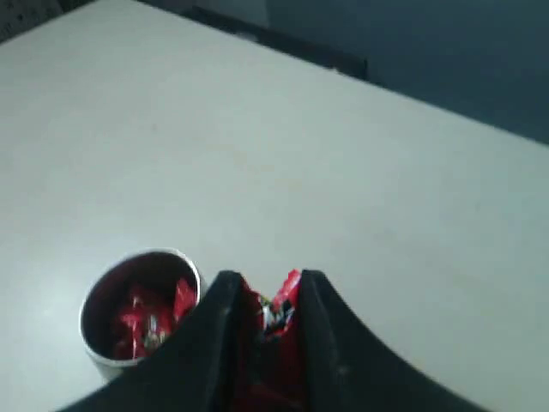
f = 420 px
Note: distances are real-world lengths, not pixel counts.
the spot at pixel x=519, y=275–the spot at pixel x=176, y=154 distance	12.6 in
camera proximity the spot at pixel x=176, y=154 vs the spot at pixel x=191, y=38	the spot at pixel x=176, y=154
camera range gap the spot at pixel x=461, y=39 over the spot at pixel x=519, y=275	14.6 in
